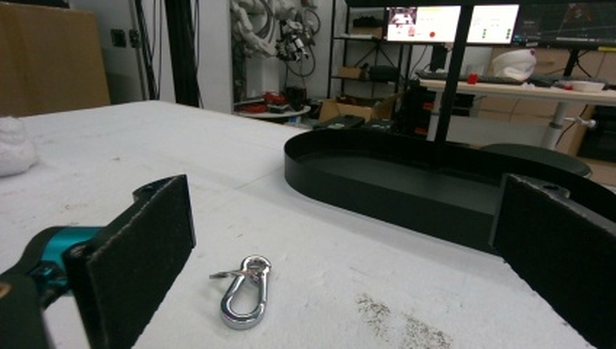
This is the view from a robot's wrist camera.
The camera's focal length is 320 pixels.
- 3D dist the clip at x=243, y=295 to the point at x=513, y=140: 194.1 cm
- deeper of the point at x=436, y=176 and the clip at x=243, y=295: The point at x=436, y=176
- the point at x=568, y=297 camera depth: 6.7 cm
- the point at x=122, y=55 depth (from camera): 208.7 cm
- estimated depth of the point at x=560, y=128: 156.5 cm
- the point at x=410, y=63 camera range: 299.7 cm
